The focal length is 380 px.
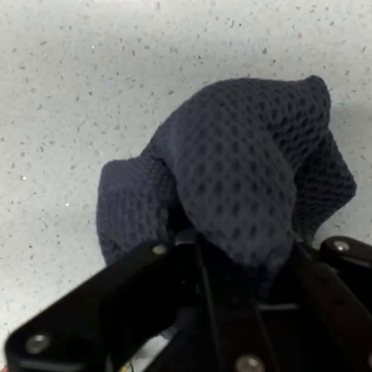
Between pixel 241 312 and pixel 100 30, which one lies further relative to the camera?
pixel 100 30

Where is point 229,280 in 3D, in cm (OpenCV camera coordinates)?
(1.1, 2.4, 9.9)

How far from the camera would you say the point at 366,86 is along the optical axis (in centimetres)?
23.1

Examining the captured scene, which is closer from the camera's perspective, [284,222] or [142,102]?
[284,222]

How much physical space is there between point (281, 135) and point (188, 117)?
0.035 m

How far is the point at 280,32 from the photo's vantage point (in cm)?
21.7

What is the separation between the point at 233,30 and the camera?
0.214m

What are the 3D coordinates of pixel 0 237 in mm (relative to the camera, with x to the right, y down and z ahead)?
(-120, 33, 236)

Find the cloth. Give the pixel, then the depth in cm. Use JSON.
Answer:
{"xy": [240, 154], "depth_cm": 12.0}

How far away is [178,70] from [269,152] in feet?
0.367

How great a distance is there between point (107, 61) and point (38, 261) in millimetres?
136

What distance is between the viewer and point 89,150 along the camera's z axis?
0.739ft

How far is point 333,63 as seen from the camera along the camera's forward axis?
8.86 inches

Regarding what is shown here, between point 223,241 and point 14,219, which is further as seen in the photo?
point 14,219

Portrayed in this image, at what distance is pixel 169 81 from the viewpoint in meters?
0.218

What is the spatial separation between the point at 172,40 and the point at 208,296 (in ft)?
0.535

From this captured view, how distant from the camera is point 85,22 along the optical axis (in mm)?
205

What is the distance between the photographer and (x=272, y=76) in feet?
0.734
